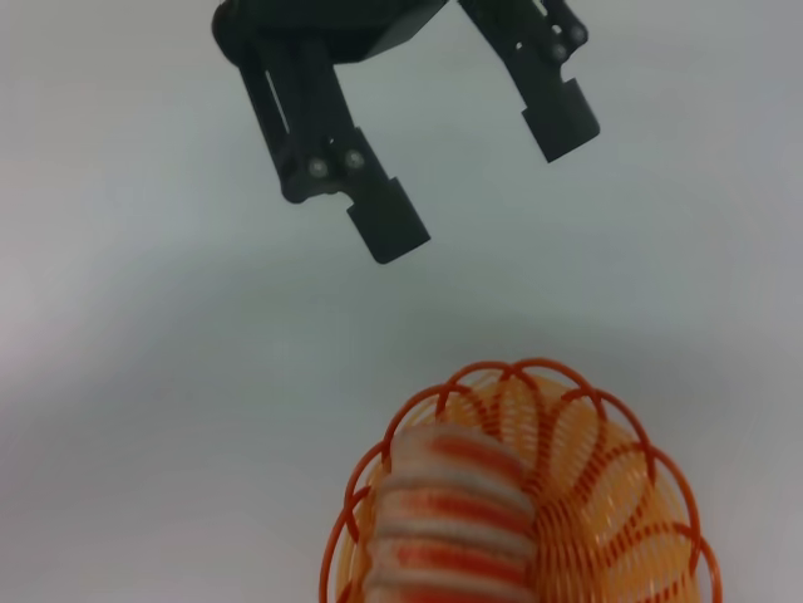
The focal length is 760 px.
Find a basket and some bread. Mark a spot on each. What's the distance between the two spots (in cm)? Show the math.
Basket: at (609, 471), depth ≈ 28.4 cm
Bread: at (439, 515), depth ≈ 26.0 cm
Offset across the image ≈ 6.5 cm
Depth offset = 28.4 - 26.0 = 2.4 cm
Straight-line distance = √(offset across the image² + depth offset²) = √(6.5² + 2.4²) = 6.9 cm
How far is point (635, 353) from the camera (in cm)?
33.7
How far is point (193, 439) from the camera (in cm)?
31.1
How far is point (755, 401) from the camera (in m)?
0.329
